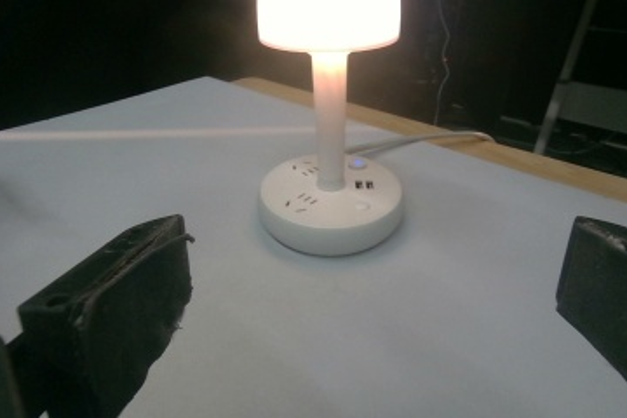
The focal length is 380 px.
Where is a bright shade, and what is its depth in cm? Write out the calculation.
Location: (302, 25)
Opposite edges: (258, 26), (399, 26)
Size in pixels = 399 - 258 = 141 px
True size ≈ 8.4 cm
Depth = focal length * true size / size in pixels = 380 * 8.4 / 141 = 22.6 cm
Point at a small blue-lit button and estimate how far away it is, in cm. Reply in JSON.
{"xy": [357, 162], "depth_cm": 33.3}
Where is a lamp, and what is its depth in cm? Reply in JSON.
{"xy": [330, 192], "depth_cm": 29.7}
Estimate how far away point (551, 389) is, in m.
0.197
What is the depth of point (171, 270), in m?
0.081
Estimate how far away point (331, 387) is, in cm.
19.8
